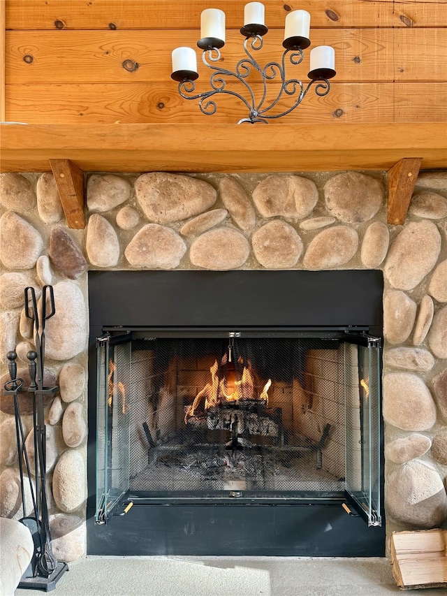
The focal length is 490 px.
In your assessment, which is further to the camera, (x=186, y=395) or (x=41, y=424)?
(x=186, y=395)

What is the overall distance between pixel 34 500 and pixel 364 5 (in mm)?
2201

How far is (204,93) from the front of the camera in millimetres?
1655

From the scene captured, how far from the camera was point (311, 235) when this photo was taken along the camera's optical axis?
1833 millimetres

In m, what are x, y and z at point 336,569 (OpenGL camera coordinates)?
(0.41, -0.99, -1.78)

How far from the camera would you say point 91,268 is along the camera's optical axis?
73.0 inches

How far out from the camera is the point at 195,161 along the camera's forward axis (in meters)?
1.68

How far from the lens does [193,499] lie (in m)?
1.90

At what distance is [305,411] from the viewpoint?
1.98m

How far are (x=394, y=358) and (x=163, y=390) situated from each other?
0.92 metres

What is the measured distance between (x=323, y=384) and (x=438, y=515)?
616 mm

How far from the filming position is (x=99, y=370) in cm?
181

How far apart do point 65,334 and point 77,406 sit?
0.28 meters

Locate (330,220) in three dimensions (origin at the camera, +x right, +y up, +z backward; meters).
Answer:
(0.39, 0.29, -1.80)

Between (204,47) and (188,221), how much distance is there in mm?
587

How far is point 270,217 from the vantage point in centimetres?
183

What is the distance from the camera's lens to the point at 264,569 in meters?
1.77

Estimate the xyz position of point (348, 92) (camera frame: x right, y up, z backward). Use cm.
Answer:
(48, 79, -187)

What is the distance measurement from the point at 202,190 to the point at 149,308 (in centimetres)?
49
